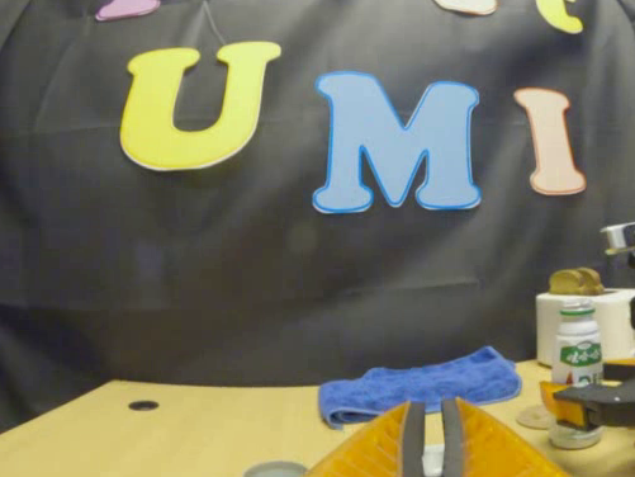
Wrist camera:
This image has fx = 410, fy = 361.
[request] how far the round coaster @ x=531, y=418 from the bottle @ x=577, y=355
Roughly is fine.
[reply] 210 millimetres
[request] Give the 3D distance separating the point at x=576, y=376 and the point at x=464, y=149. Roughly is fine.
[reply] 625 millimetres
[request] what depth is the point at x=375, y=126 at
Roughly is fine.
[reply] 815 millimetres
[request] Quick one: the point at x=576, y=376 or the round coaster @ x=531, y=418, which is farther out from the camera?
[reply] the round coaster @ x=531, y=418
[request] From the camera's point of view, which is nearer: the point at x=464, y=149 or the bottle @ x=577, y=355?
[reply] the bottle @ x=577, y=355
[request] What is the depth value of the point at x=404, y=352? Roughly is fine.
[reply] 768 millimetres
